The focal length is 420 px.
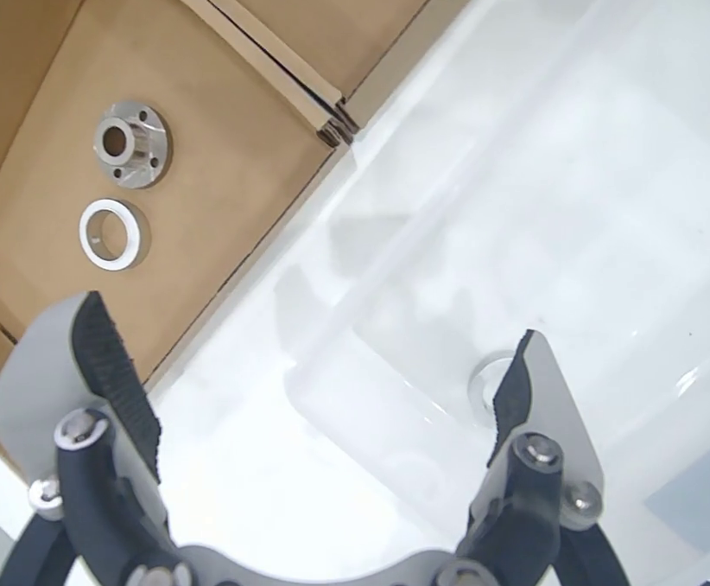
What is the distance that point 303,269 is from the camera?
10.58 inches

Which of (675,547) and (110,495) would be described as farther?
(675,547)

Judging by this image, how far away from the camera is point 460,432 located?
26.6cm

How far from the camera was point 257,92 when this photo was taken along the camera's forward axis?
0.25 metres

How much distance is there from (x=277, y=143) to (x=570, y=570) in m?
0.25

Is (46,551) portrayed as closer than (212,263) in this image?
Yes

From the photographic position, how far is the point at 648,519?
26.2cm

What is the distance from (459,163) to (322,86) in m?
0.10

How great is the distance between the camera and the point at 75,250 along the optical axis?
29.0 centimetres

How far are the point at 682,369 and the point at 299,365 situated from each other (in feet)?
0.75

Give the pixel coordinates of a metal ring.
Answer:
(115, 235)

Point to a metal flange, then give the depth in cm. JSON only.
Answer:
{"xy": [129, 142], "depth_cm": 24.5}

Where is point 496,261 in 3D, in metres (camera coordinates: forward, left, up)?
(0.250, -0.082, 0.018)

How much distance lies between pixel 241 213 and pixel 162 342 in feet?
0.38

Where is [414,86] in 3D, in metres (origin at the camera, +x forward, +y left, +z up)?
(0.241, -0.033, 0.116)

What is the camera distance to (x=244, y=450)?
0.30m

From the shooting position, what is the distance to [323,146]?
0.25 m

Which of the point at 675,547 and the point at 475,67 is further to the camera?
the point at 675,547

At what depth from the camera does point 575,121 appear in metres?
0.23
